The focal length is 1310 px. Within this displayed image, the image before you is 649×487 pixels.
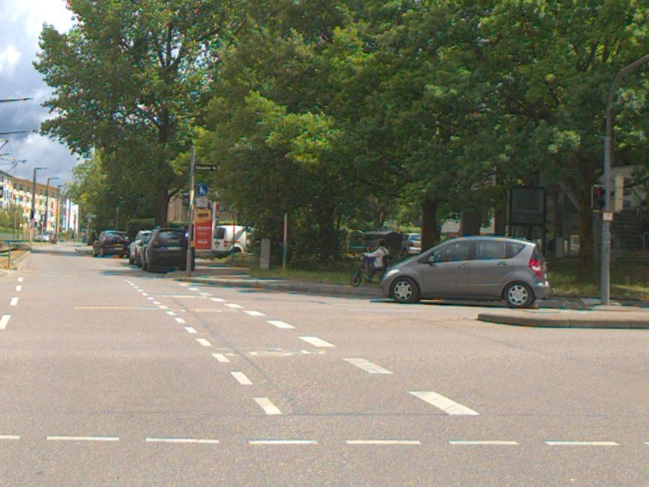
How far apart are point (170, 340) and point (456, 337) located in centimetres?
404

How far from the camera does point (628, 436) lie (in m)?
9.65

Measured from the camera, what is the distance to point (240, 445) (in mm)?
8955

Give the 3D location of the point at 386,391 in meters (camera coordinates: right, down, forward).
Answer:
(0.54, 1.27, 12.03)

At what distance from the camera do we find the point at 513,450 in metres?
9.01

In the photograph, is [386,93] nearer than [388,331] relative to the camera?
No

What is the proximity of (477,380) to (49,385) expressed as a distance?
13.5ft

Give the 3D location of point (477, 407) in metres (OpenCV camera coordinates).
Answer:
(1.24, 1.28, 11.01)

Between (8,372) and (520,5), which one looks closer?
(8,372)

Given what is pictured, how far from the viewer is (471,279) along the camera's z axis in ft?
101

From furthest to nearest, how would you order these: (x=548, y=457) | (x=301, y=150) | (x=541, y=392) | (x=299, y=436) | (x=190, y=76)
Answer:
(x=190, y=76)
(x=301, y=150)
(x=541, y=392)
(x=299, y=436)
(x=548, y=457)

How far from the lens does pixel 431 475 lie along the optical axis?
8.04 m

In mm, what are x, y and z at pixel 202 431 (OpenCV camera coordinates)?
(-879, 1295, 9480)

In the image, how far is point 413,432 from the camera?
9676mm

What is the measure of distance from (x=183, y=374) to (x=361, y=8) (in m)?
36.1

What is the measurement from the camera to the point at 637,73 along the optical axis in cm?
3419

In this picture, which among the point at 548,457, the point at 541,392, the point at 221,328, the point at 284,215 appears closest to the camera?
the point at 548,457

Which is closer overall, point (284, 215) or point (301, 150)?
point (301, 150)

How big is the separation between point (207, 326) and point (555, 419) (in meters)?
9.91

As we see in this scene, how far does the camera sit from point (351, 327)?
19776mm

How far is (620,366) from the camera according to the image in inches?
583

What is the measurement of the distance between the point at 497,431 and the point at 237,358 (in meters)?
5.57

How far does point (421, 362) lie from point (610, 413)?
400 cm
